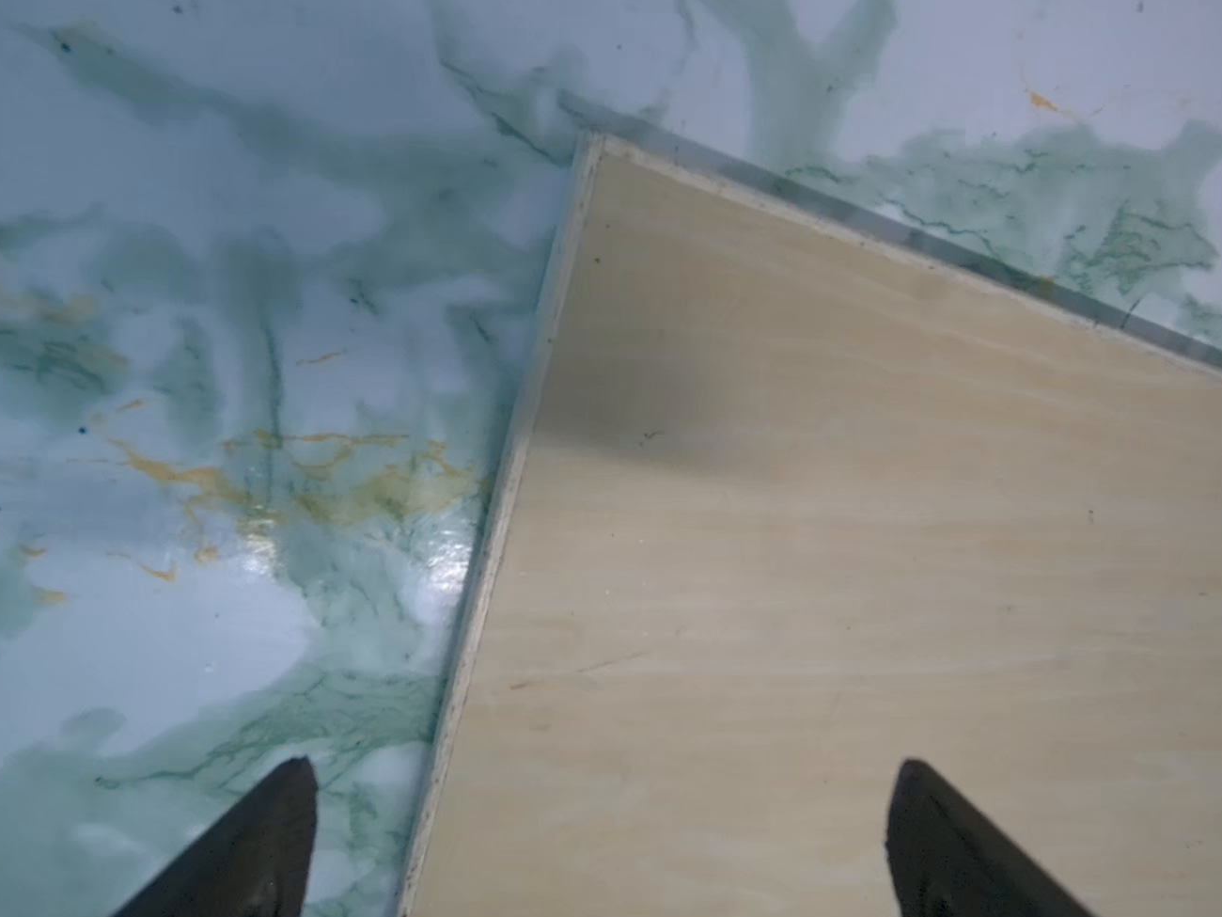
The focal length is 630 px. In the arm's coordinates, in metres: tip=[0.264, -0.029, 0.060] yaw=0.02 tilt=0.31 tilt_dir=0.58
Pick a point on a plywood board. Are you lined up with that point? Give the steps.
Plywood board: pixel (882, 516)
Spot straight below the gripper: (531, 613)
Offset right in the picture ≈ 0.088 m
Offset up in the picture ≈ 0.012 m
Picture right, in the arm's axes = (cos(yaw), sin(yaw)) = (cos(0.02), sin(0.02)) = (1.000, 0.020)
Picture up, in the arm's axes = (-sin(yaw), cos(yaw)) = (-0.020, 1.000)
Move = offset right × picture right + offset up × picture up = 0.088 × (1.000, 0.020) + 0.012 × (-0.020, 1.000) = (0.088, 0.014) m
Target = tip + move = (0.264, -0.029) + (0.088, 0.014) = (0.352, -0.015) m
Length of the move = √(0.088² + 0.014²) = 0.089 m
Lined up (within 0.02 m)? 0.089 ≥ 0.02, so no
